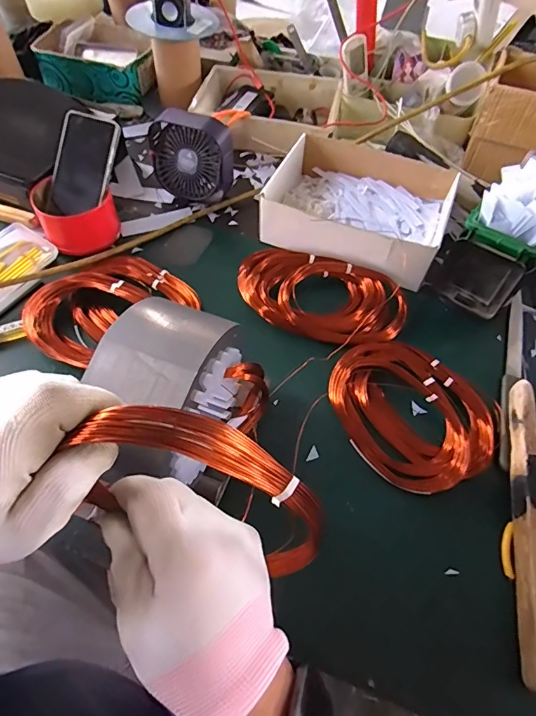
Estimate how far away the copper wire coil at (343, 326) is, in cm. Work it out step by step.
Edges: (237, 278), (405, 321)
Actual size ~ 22.7 cm
Size in pixels = sqrt((405 - 237)**2 + (321 - 278)**2) = 173 px
Focal length ~ 430 px
Depth = focal length * actual size / size in pixels = 430 * 22.7 / 173 = 56.4 cm
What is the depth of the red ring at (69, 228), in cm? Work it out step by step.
Edges: (35, 216), (118, 216)
Actual size ~ 11.6 cm
Size in pixels = 118 - 35 = 83 px
Depth = focal length * actual size / size in pixels = 430 * 11.6 / 83 = 60.1 cm
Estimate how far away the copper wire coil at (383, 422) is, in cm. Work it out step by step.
Edges: (336, 415), (494, 416)
Actual size ~ 17.6 cm
Size in pixels = sqrt((494 - 336)**2 + (416 - 415)**2) = 158 px
Depth = focal length * actual size / size in pixels = 430 * 17.6 / 158 = 47.9 cm
